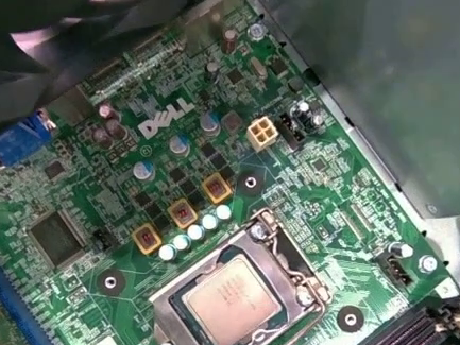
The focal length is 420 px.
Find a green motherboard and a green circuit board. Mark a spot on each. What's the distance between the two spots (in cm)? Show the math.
Green motherboard: pixel (125, 191), depth ~ 18.7 cm
Green circuit board: pixel (334, 206), depth ~ 19.2 cm
Offset in the image plane ~ 9.4 cm
Depth offset = 19.2 - 18.7 = 0.5 cm
Straight-line distance = sqrt(offset in the image plane**2 + depth offset**2) = sqrt(9.4**2 + 0.5**2) = 9.4 cm
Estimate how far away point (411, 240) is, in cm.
19.2
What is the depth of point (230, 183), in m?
0.19
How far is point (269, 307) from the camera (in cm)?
18.1
